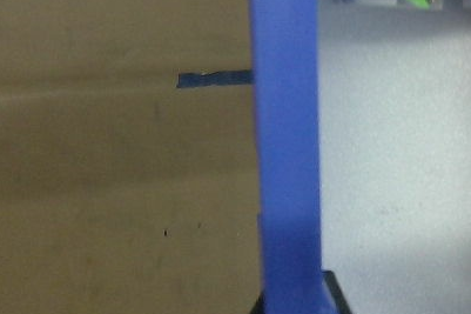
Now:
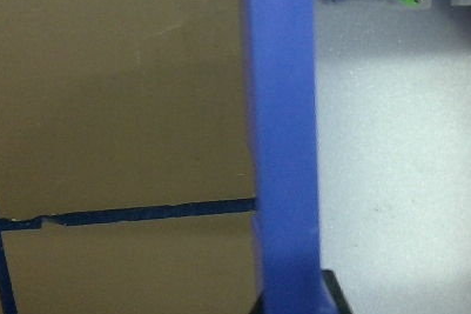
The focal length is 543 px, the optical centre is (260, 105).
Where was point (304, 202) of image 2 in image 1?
moved
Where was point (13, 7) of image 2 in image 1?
out of view
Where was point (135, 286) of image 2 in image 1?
out of view
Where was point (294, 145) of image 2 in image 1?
moved
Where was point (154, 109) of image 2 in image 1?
out of view
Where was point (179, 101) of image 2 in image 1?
out of view
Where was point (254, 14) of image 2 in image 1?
moved
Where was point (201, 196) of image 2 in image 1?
out of view
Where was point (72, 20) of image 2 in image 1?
out of view
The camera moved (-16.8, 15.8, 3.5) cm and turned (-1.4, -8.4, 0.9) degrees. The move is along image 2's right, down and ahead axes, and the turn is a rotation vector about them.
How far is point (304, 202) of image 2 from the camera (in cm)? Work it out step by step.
Same point in image 1: it moved, so can't triangulate
Depth ≈ 10.0 cm
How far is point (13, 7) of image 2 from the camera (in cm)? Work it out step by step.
Same point in image 1: out of view, so can't triangulate
Depth ≈ 34.6 cm
